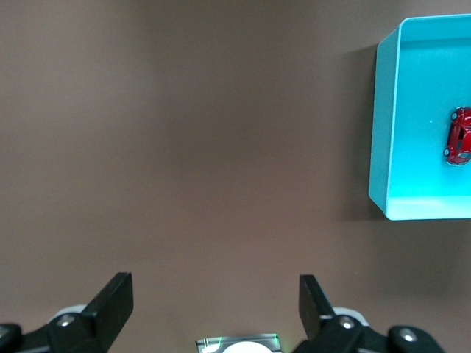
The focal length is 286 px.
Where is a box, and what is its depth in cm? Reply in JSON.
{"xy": [387, 125], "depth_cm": 48.1}
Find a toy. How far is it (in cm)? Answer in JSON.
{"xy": [460, 135], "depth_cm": 52.7}
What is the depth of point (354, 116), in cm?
55.2
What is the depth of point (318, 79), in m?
0.540
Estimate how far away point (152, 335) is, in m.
0.691
